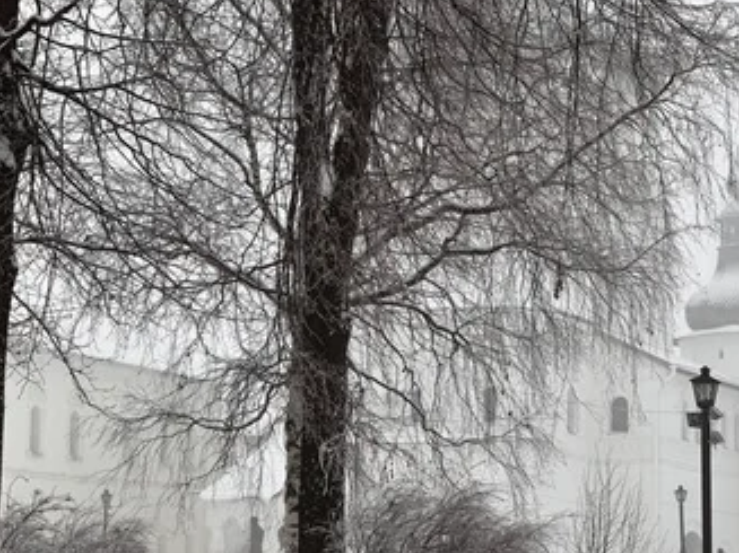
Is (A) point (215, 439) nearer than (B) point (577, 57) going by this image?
No

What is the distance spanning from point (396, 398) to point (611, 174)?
13.7ft

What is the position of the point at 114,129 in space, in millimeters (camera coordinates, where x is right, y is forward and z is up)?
(-1444, 9536, 830)

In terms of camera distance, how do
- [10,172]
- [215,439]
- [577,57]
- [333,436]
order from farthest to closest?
1. [215,439]
2. [333,436]
3. [10,172]
4. [577,57]

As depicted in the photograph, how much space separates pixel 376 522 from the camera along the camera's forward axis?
1132 cm

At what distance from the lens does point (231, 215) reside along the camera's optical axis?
12.7 metres

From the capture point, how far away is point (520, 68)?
7.92 metres

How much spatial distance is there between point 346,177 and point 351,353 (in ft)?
21.9

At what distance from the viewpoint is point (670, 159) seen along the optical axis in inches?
551

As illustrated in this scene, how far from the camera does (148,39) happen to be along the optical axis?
24.1ft

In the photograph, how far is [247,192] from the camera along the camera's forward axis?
1391cm

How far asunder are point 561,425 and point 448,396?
4353 cm

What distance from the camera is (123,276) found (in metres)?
10.4

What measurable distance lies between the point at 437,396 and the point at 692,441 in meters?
52.5

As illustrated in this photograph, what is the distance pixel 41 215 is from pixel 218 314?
184 centimetres

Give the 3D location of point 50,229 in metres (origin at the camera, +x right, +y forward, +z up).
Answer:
(-2.09, 11.04, 0.31)

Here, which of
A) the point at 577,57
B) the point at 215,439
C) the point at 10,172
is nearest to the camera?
the point at 577,57

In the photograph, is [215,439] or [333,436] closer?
[333,436]

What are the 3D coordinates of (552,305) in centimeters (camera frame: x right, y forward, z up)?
(170, 1535, -27)

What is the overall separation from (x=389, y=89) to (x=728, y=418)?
67.8 metres

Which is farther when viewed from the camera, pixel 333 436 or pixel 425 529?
pixel 333 436

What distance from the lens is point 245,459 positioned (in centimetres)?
1743

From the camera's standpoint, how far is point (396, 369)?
15.8 meters
